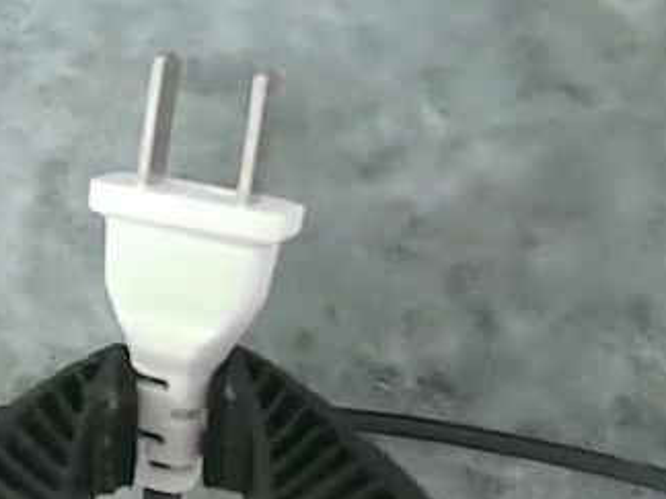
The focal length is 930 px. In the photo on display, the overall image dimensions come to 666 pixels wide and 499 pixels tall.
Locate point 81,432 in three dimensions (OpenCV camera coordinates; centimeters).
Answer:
(-2.9, 2.1, 10.7)

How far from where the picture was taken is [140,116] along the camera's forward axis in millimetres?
135

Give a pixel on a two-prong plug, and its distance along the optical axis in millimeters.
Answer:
[188, 259], 111 millimeters

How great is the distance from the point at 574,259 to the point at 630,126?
0.071 feet

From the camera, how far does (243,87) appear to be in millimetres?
137

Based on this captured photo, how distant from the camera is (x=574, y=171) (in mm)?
147

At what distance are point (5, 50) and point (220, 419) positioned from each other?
6.3 cm

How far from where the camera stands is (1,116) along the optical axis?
0.13 metres

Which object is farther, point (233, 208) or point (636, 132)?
point (636, 132)

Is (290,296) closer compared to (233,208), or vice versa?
(233,208)

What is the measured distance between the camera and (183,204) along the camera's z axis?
0.355 ft

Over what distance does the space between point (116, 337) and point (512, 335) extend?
61mm

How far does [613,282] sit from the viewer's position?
150 millimetres

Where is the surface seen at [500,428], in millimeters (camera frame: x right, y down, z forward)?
(26, 28, 151)

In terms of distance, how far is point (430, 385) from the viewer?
14.8 centimetres

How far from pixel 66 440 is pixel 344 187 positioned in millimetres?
57

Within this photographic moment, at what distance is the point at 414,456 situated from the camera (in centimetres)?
14.9
